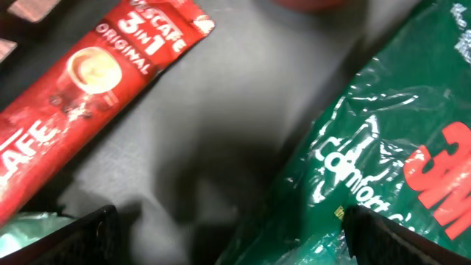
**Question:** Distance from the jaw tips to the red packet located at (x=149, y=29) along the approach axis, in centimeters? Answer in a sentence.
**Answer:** The red packet located at (x=149, y=29) lies ahead of the gripper tips, along the gripper axis, by 3.4cm.

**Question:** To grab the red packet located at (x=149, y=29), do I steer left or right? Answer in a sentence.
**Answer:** Relative to the end effector, the red packet located at (x=149, y=29) falls on the left.

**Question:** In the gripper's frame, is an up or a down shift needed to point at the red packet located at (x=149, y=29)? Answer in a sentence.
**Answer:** In the end effector's frame, pointing straight at the red packet located at (x=149, y=29) requires the gripper to move up.

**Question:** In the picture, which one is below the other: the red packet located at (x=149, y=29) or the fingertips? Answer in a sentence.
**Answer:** In the picture, the fingertips are below the red packet located at (x=149, y=29).

